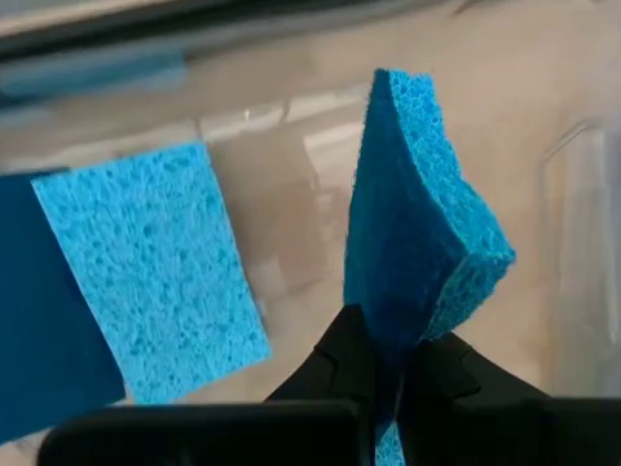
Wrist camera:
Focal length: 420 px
Need depth of the blue sponge @ x=133, y=209 from the camera. Answer in cm. Round it.

About 16 cm from the camera.

The blue sponge @ x=133, y=209 — how long is it? Answer in cm. Round it.

Somewhere around 10 cm.

